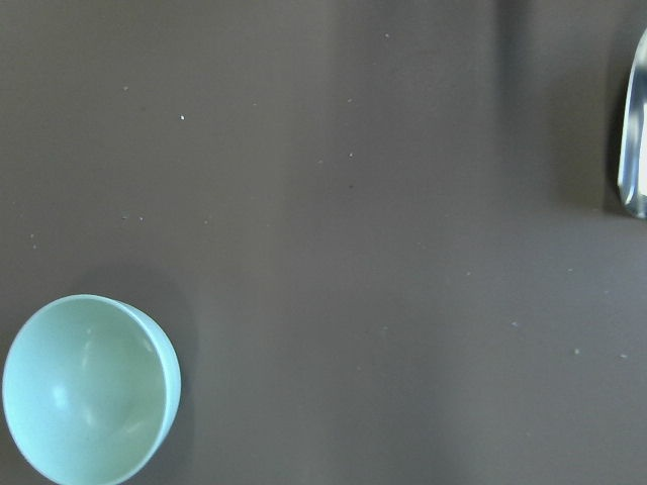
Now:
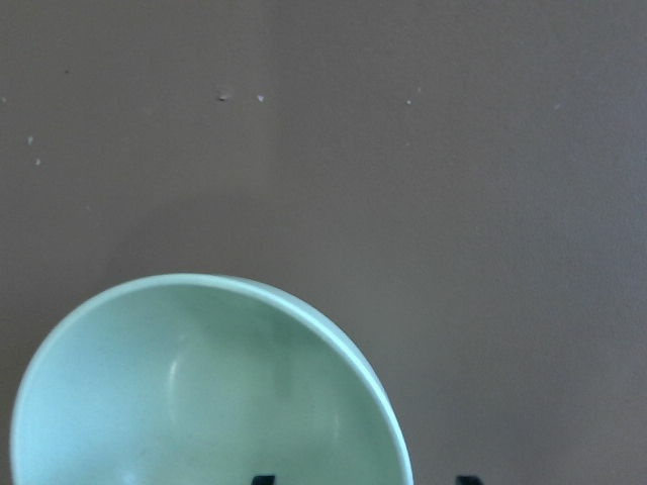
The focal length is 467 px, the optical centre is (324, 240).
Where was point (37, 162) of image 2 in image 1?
[30, 244]
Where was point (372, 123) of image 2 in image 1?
[185, 229]
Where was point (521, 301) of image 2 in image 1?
[249, 315]
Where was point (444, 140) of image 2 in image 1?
[216, 238]
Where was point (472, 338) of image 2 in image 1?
[228, 334]
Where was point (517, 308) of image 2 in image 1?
[247, 318]
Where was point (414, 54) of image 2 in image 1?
[204, 199]
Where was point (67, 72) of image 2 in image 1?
[50, 201]
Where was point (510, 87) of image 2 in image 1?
[243, 215]
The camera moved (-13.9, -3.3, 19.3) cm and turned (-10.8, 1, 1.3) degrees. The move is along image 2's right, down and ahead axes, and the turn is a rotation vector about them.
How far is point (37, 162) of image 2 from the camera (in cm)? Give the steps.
Same point in image 1: (30, 244)
Lens distortion: small
Corrected for the turn = (30, 244) rotated by (10.8, -1, -1.3) degrees = (13, 162)
Shift in x = 13 - 37 = -24 px
Pixels from centre = 13 - 324 = -311 px
Depth = (focal length × move right - pixels from centre × move ahead) / shift = (467 × (-13.9) - (-311) × 19.3) / (-24) = (-6491.3 - (-6002.3)) / (-24) = -489 / (-24) = 20.4 cm
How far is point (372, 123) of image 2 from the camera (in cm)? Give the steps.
Same point in image 1: (185, 229)
Lens distortion: small
Corrected for the turn = (185, 229) rotated by (10.8, -1, -1.3) degrees = (172, 143)
Shift in x = 172 - 372 = -200 px
Pixels from centre = 172 - 324 = -152 px
Depth = (focal length × move right - pixels from centre × move ahead) / shift = (467 × (-13.9) - (-152) × 19.3) / (-200) = (-6491.3 - (-2933.6)) / (-200) = -3557.7 / (-200) = 17.8 cm
